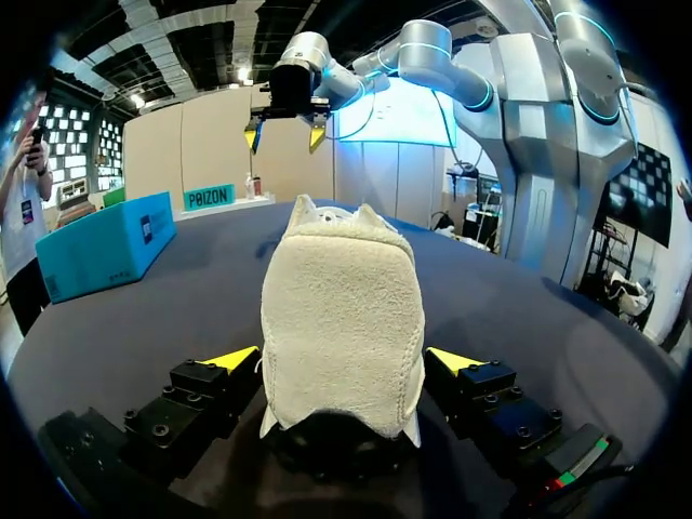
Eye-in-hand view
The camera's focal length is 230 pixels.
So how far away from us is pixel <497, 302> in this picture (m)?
Somewhere near 0.237 m.
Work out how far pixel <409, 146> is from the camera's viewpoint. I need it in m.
Close to 2.338 m.
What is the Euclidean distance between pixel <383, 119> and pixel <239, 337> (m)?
They're about 2.056 m apart.
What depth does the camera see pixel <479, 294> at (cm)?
Looks like 25.8 cm.
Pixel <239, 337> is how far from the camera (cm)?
I'd estimate 19.1 cm.
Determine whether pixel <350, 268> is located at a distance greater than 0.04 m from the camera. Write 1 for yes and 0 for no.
1
